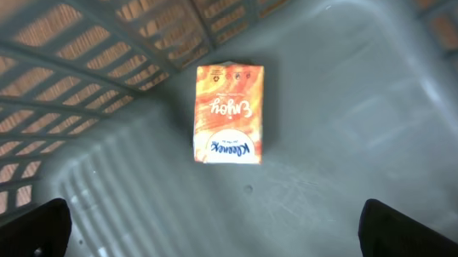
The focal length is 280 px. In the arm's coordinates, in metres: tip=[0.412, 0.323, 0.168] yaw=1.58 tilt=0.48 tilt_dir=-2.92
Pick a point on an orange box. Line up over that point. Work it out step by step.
Orange box: pixel (229, 83)
Where the gripper would land: (227, 158)
Error right in the image ≈ 0.003 m
Error up in the image ≈ 0.060 m
Image right, in the arm's axes = (cos(yaw), sin(yaw)) = (cos(1.58), sin(1.58)) = (-0.009, 1.000)
Image up, in the arm's axes = (-sin(yaw), cos(yaw)) = (-1.000, -0.009)
Move = error right * image right + error up * image up = 0.003 * (-0.009, 1.000) + 0.060 * (-1.000, -0.009) = (-0.060, 0.002) m
Goal = tip + move = (0.412, 0.323) + (-0.060, 0.002) = (0.352, 0.325) m
Distance to move = sqrt((-0.060)^2 + 0.002^2) = 0.060 m
Lined up already (within 0.02 m)? 0.060 >= 0.02, so no
